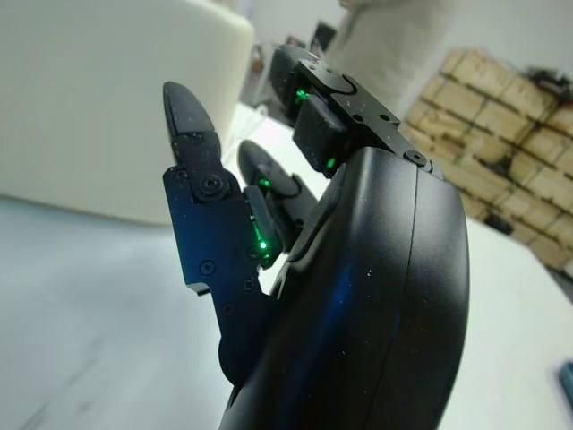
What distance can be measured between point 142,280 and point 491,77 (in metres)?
2.688

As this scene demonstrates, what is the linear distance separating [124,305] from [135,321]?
0.014 metres

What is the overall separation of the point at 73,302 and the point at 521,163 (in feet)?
8.763

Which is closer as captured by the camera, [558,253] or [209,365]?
[209,365]

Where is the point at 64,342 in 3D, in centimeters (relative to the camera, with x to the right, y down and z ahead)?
(-12.4, 7.7, 15.4)

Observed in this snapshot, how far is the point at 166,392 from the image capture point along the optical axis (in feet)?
0.506

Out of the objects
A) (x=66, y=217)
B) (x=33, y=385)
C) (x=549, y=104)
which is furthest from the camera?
(x=549, y=104)

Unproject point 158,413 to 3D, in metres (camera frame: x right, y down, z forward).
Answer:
(-0.065, 0.111, 0.146)

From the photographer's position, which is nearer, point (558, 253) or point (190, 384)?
point (190, 384)

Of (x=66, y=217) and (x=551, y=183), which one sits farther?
(x=551, y=183)

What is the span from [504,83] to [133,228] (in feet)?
8.817

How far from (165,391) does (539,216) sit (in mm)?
2678

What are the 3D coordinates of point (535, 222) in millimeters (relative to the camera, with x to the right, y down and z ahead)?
(1917, 91, 1956)

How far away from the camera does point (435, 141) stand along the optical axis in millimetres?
2181

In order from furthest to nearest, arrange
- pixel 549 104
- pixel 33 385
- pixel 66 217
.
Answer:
pixel 549 104, pixel 66 217, pixel 33 385

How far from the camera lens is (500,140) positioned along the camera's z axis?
2018 mm

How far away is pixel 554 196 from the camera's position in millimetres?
1880

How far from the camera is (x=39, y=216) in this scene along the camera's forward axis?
20.5 centimetres

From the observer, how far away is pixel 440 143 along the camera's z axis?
2.171 metres

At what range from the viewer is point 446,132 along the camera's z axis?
7.039 feet

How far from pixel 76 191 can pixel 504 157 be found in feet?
8.643

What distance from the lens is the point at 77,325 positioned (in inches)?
6.39

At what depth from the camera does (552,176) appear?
6.143ft
